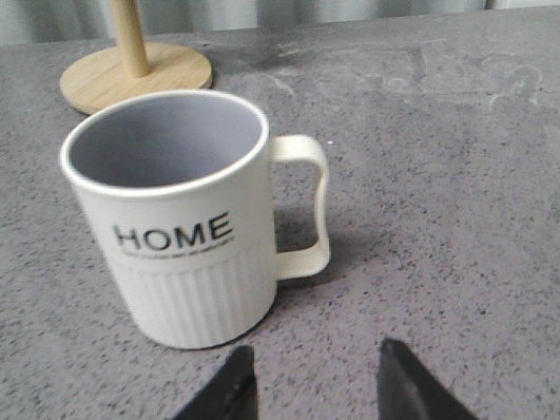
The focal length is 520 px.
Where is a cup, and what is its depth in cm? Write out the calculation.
Pixel: (167, 169)
Edge pixels: (160, 93), (265, 314)
Apparent span = sqrt((265 - 160)^2 + (314 - 93)^2) = 245 px
Actual span: about 11.6 cm
Distance = focal length * actual span / apparent span = 520 * 11.6 / 245 = 24.6 cm
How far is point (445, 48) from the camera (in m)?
0.517
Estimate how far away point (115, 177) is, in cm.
23.7
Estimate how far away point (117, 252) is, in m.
0.211
